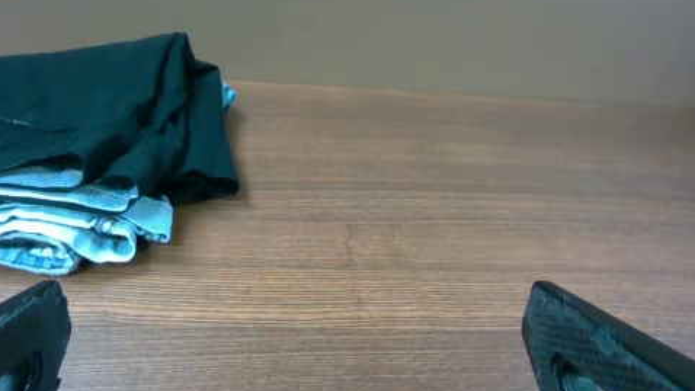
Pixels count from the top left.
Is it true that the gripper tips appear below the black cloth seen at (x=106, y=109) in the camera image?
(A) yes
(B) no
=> A
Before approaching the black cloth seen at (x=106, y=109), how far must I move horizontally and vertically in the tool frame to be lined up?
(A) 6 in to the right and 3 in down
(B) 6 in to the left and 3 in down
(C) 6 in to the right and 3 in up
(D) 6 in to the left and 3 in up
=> B
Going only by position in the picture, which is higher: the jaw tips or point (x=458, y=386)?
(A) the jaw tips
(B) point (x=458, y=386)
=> A
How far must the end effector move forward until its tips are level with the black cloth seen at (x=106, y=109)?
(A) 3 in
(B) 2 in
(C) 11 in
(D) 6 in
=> C
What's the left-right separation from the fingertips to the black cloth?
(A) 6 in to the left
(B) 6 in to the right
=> A
